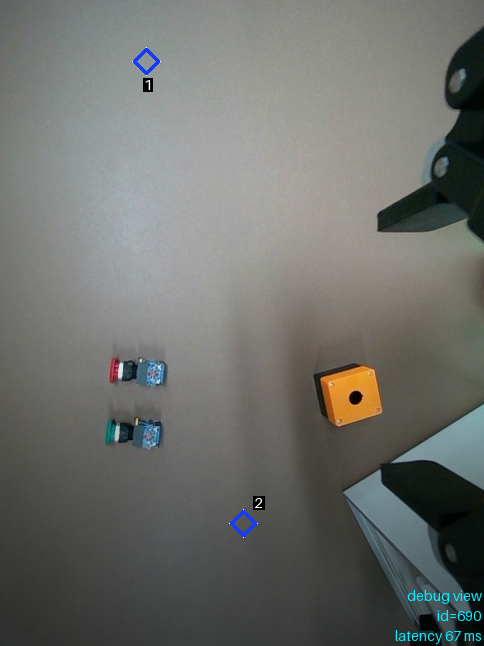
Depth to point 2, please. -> 25.0 inches.
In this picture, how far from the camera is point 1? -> 22.6 inches.
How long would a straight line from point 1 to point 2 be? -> 28.9 inches.
